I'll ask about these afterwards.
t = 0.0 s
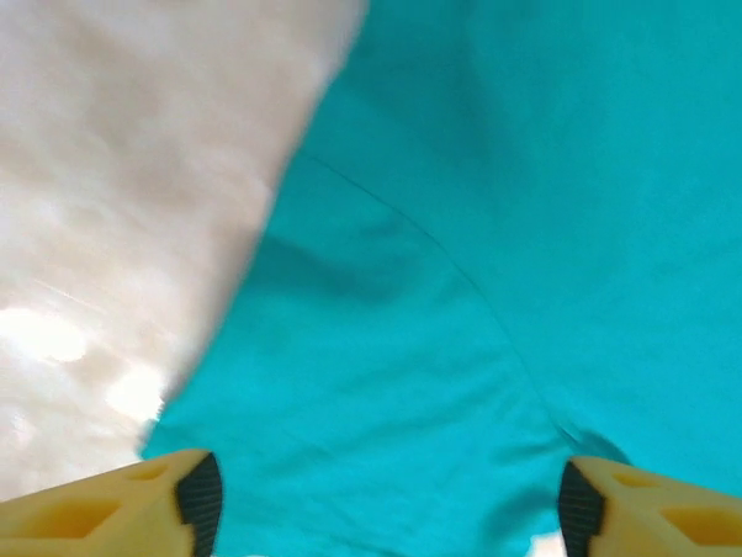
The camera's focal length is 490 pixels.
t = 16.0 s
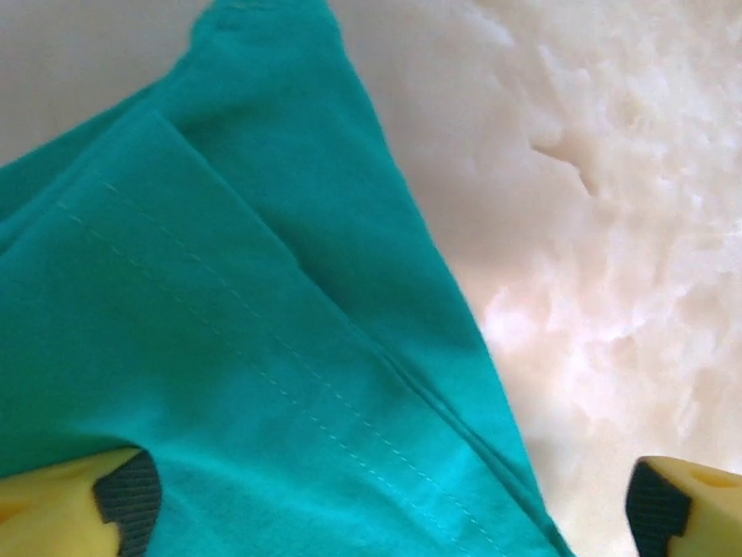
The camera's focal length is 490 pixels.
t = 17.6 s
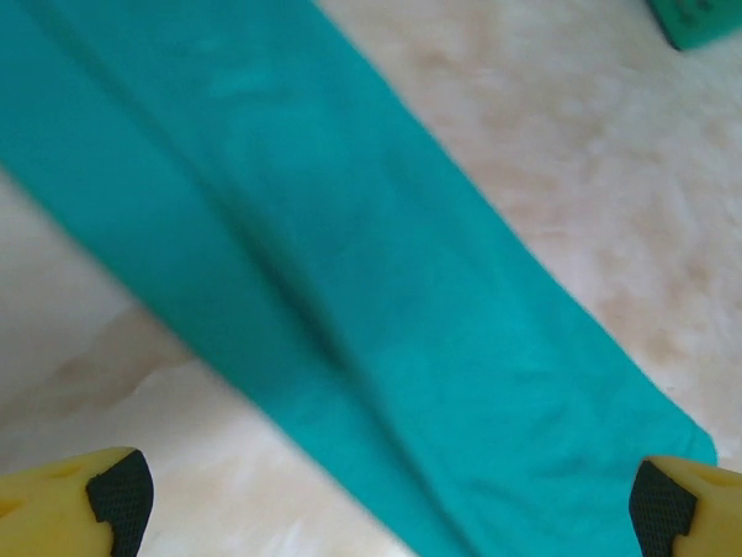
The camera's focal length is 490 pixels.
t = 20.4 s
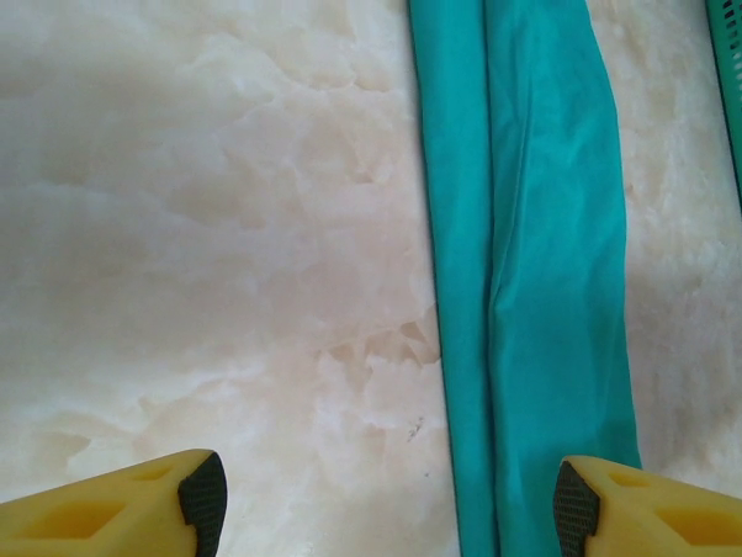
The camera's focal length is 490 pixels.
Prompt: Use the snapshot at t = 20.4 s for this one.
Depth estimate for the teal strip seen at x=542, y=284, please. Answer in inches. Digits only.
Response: 10.5

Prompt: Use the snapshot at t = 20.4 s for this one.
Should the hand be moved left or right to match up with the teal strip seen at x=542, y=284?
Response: right

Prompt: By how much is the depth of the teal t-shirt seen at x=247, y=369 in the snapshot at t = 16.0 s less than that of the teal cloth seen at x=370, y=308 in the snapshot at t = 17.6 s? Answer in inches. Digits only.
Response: 4.3

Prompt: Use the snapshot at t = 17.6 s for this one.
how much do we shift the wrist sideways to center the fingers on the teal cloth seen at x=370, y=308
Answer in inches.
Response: left by 0.3

